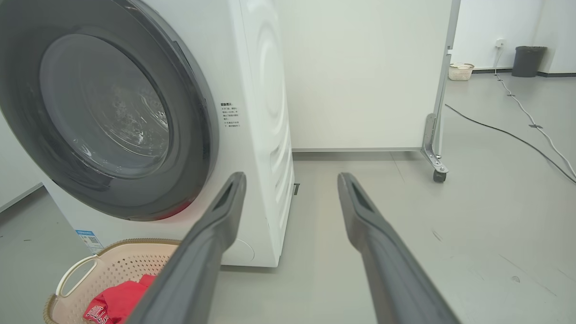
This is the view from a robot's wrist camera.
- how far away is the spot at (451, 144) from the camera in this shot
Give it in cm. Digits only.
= 122.4
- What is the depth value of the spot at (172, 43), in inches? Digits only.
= 14.0
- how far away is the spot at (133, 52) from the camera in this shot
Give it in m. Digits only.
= 0.369
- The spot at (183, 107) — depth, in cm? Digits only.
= 39.7
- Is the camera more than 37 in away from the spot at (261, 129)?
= no
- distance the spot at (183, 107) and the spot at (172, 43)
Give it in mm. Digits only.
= 96
